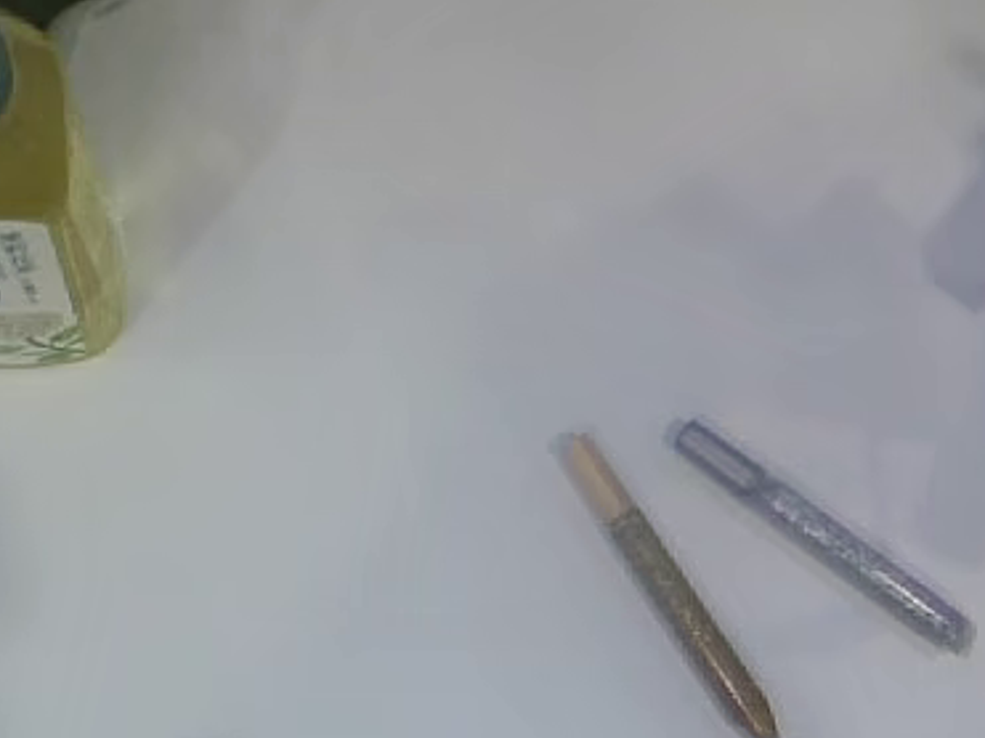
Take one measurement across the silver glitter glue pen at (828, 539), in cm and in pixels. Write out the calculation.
True size ~ 12.9 cm
Opposite edges: (680, 431), (969, 643)
Size in pixels = sqrt((969 - 680)**2 + (643 - 431)**2) = 358 px
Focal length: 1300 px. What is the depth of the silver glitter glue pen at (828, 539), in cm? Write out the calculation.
Distance = focal length * true size / size in pixels = 1300 * 12.9 / 358 = 46.8 cm
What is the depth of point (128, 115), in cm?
47.4
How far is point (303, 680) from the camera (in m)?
0.443
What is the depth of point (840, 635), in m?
0.474
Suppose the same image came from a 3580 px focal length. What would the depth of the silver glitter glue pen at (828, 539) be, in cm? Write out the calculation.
Distance = focal length * true size / size in pixels = 3580 * 12.9 / 358 = 129.0 cm
